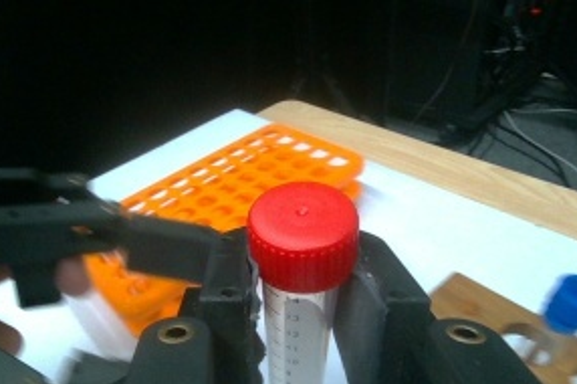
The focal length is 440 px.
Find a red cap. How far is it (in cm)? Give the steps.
Pixel: (303, 217)
Edge pixels: (303, 182), (303, 292)
Size in the image = 292 − 182 = 110 px
Real size ≈ 2.1 cm
Distance = focal length × real size / size in the image = 440 × 2.1 / 110 = 8.4 cm
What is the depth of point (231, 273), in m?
0.08
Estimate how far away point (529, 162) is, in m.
1.49
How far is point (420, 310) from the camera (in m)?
0.07
